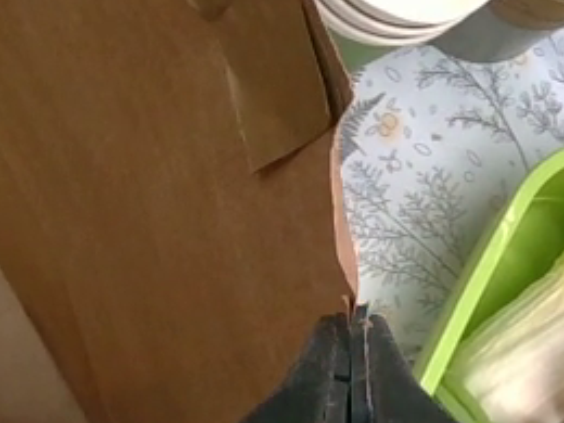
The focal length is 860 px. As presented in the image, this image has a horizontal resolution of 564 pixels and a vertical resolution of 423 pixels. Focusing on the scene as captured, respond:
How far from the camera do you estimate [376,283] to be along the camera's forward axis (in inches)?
18.12

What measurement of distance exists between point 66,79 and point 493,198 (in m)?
0.30

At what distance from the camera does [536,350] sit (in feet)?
1.29

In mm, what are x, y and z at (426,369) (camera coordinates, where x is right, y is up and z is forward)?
(65, -71, 379)

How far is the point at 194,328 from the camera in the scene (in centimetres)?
23.8

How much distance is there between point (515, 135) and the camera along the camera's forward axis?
490 mm

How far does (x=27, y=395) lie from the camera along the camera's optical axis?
352 mm

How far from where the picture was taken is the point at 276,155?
174 millimetres

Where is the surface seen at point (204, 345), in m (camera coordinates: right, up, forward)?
(-0.021, -0.037, 0.236)

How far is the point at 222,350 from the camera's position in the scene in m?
0.23

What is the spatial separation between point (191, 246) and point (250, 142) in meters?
0.05

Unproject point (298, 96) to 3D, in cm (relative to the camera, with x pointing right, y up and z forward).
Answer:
(0.3, 2.2, 16.2)

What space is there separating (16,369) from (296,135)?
0.755 feet

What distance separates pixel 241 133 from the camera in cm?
18.2

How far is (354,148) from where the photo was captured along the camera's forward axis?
0.47 meters
